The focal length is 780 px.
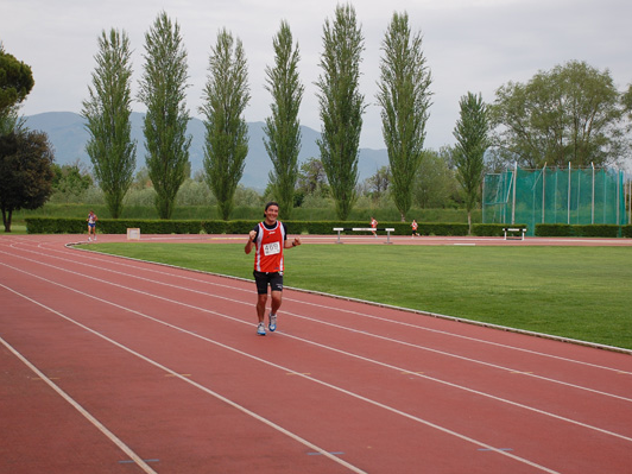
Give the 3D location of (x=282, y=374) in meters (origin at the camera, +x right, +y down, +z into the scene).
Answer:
(-0.37, 1.49, 8.45)

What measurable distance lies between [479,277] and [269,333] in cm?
1154

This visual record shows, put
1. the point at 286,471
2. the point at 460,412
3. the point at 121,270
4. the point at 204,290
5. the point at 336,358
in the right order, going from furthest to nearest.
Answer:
the point at 121,270 → the point at 204,290 → the point at 336,358 → the point at 460,412 → the point at 286,471

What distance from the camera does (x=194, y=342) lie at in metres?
10.3

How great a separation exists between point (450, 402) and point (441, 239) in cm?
4545

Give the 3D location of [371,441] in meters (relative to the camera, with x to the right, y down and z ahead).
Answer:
(0.43, 1.57, 6.01)

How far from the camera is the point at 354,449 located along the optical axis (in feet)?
19.0

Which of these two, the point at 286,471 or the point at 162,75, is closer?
the point at 286,471

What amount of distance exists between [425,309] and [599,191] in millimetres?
52188

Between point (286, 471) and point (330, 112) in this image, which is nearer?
point (286, 471)

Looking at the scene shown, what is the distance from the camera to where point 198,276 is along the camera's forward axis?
66.8ft

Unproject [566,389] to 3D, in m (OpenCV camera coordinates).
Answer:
(2.61, 1.59, 8.18)

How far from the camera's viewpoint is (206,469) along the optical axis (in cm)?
521

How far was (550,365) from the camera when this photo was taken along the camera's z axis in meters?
9.56

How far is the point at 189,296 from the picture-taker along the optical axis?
51.9ft

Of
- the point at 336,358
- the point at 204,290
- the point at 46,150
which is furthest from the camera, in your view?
the point at 46,150

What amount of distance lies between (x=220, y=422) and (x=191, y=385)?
4.65 ft

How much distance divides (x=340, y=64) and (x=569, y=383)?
55.4 metres

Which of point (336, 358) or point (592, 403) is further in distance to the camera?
point (336, 358)

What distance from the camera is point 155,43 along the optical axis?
59.6 m

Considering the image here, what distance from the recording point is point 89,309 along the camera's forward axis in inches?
529

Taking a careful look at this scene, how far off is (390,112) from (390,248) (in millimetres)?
27457

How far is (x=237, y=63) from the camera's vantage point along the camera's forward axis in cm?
6137
